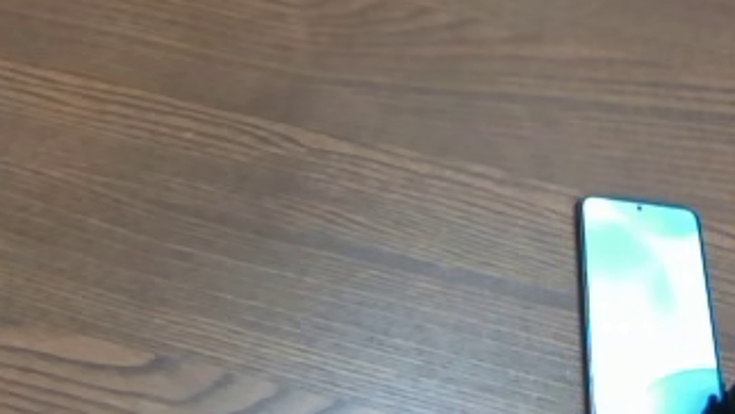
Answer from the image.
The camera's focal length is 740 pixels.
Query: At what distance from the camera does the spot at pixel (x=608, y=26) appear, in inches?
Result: The estimated depth of the spot at pixel (x=608, y=26) from the camera is 21.6 in.
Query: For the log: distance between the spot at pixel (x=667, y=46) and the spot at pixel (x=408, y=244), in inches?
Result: distance from the spot at pixel (x=667, y=46) to the spot at pixel (x=408, y=244) is roughly 10.1 in
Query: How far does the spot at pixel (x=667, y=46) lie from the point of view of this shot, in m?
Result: From where the picture was taken, the spot at pixel (x=667, y=46) is about 0.548 m away.
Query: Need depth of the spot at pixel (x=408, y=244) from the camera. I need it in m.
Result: The distance between the lens and the spot at pixel (x=408, y=244) is 0.452 m.
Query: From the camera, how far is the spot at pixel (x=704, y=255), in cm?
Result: The z-distance from the camera to the spot at pixel (x=704, y=255) is 47.9 cm.
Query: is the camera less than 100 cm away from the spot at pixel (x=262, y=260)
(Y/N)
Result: Y
